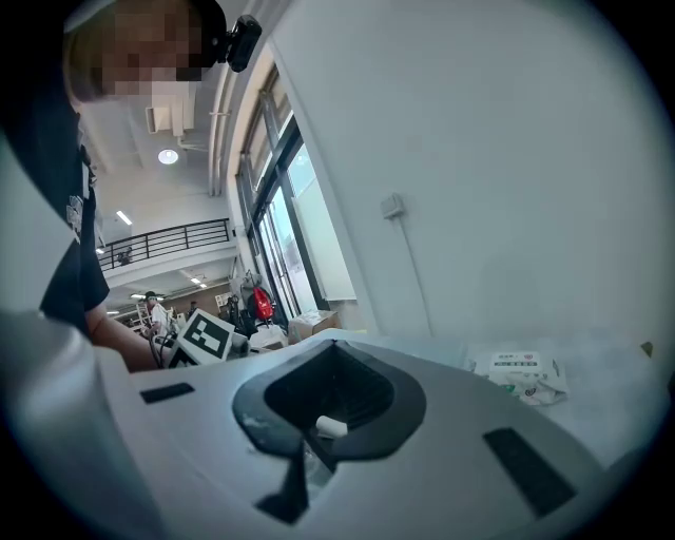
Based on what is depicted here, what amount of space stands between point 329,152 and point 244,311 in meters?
3.242

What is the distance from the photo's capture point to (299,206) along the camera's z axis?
1.778 m

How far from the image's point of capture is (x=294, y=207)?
1.798 metres

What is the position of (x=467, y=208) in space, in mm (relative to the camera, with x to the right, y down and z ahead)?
(419, -185, 411)

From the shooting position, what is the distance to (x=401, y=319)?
2.342 ft

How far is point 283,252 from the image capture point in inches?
92.98

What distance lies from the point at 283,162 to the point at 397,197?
5.906ft

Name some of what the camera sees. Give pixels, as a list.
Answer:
- wipes pack (522,374)

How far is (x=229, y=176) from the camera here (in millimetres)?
3637

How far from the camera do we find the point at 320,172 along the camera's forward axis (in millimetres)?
867

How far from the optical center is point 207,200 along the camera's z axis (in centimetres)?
385.1

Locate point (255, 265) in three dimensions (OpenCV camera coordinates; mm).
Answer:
(-2043, -11, 3741)

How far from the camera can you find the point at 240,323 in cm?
284.6

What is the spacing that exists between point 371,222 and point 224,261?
5.088m

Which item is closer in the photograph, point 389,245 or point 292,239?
point 389,245

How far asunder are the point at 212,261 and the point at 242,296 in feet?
6.512

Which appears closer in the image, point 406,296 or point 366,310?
point 406,296

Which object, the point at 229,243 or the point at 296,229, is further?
the point at 229,243
